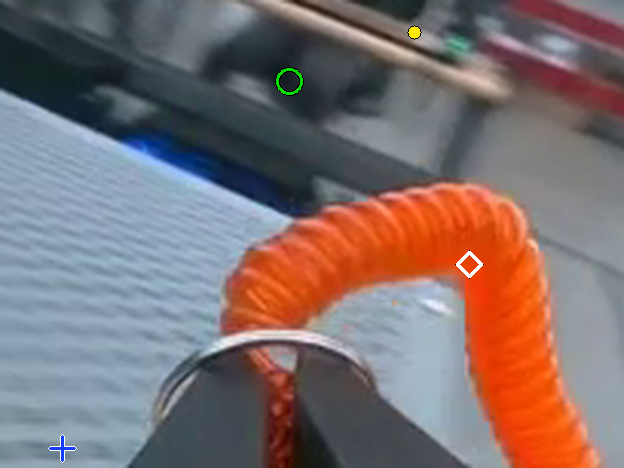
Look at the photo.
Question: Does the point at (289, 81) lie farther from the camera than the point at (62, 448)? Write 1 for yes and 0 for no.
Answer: 1

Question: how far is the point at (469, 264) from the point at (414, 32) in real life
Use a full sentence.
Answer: In the real scene, the point at (414, 32) and the point at (469, 264) are separated by 273.9 centimeters, point to point.

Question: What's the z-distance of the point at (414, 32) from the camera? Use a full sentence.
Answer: The depth of the point at (414, 32) is 278.6 centimeters.

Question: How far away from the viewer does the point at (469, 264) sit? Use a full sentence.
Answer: The point at (469, 264) is at a depth of 11.7 centimeters.

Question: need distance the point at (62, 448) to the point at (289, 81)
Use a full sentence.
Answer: A string stretched from the point at (62, 448) to the point at (289, 81) would measure 314.4 centimeters.

